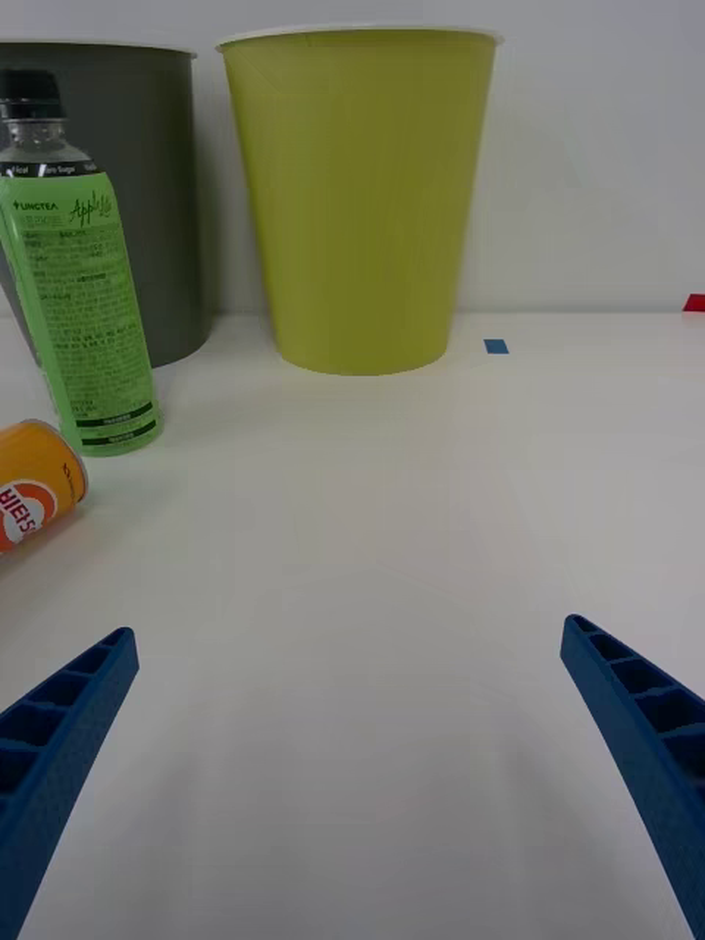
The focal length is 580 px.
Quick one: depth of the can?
0.278 meters
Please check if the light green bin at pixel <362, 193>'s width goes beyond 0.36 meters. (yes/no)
no
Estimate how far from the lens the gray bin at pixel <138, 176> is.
0.421 meters
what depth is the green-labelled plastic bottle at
0.308 meters
